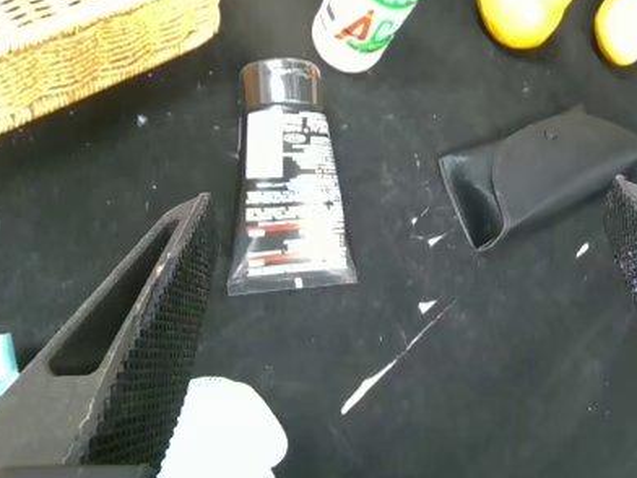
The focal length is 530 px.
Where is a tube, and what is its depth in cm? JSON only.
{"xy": [291, 191], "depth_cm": 29.2}
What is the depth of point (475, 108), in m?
0.401
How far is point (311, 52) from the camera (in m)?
0.358
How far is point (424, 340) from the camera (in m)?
0.321
